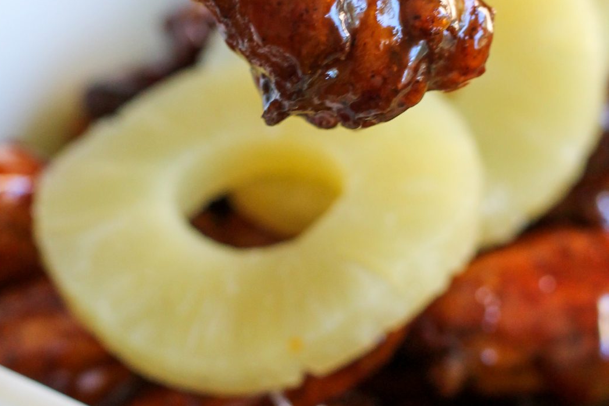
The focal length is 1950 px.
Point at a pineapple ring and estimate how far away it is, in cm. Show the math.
Position in the image: (253, 288)
Endpoints: (39, 245), (474, 220)
Apparent span = √((474 − 39)² + (245 − 220)²) = 436 px
Real span ≈ 8.2 cm
Depth = focal length × real span ÷ apparent span = 1950 × 8.2 ÷ 436 = 36.7 cm
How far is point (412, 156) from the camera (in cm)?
37.0
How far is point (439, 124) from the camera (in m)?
0.377
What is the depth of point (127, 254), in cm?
36.9
